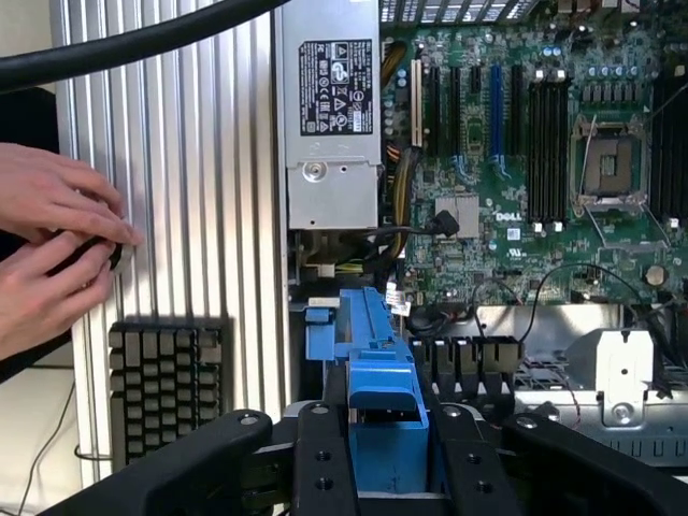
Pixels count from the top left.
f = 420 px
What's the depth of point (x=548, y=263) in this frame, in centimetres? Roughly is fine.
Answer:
Somewhere near 44 cm.
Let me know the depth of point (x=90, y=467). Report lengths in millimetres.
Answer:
It's 495 mm away.
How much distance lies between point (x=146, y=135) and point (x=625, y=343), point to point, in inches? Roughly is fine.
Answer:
Estimated: 20 in.
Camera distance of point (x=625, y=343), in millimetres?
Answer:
Looks like 362 mm.
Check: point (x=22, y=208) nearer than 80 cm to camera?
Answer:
Yes
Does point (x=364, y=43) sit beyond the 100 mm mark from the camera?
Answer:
Yes
